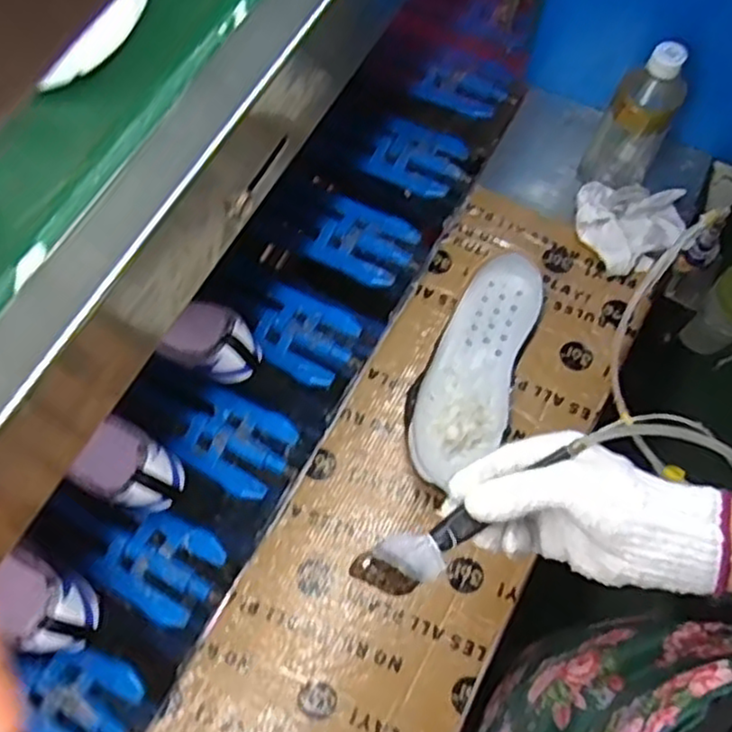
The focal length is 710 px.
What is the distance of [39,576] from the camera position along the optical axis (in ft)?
1.958

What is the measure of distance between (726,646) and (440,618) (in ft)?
0.773

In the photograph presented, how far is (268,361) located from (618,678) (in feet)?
1.474

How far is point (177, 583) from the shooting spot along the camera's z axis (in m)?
0.678

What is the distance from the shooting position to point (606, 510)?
1.314 ft

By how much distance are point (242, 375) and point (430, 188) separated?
32.6 centimetres

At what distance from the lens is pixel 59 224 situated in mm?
361

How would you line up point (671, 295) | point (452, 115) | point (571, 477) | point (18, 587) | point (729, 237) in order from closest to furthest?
point (571, 477), point (18, 587), point (671, 295), point (452, 115), point (729, 237)

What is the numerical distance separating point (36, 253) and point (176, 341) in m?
0.327

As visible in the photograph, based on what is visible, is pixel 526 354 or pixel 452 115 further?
pixel 452 115

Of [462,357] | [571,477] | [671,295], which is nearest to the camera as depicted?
[571,477]

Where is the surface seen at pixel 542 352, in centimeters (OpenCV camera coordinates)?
(18.3, -1.4, 73.7)

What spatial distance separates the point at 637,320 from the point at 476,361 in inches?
7.01

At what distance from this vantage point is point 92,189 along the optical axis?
14.49 inches

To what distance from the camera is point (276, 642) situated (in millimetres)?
624

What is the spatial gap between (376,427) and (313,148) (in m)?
0.371

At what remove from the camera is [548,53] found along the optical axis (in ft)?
3.111

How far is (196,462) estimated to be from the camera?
2.371 feet

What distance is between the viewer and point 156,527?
0.697 metres

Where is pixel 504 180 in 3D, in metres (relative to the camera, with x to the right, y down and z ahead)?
(0.158, -0.212, 0.810)

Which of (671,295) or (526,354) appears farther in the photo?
(671,295)

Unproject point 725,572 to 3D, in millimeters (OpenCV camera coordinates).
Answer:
(200, 115, 395)

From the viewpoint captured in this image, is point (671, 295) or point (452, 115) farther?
point (452, 115)
